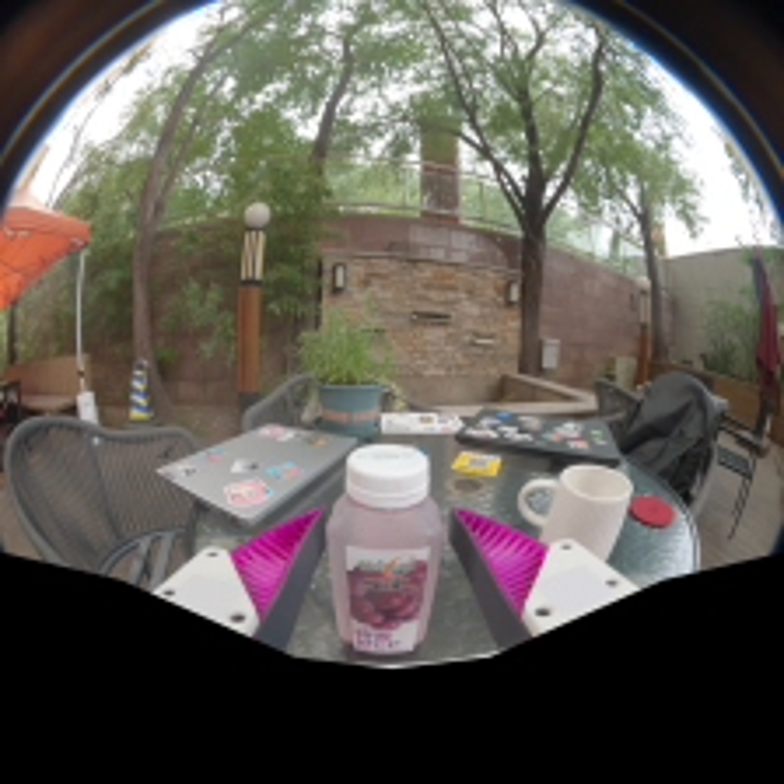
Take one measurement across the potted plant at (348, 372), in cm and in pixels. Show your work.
Actual size ~ 16.8 cm
Endpoints: (309, 372), (386, 372)
Size in the image = 386 - 309 = 77 px
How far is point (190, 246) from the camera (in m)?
2.346
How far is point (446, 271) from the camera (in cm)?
347.3
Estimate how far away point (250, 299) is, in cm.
226.1
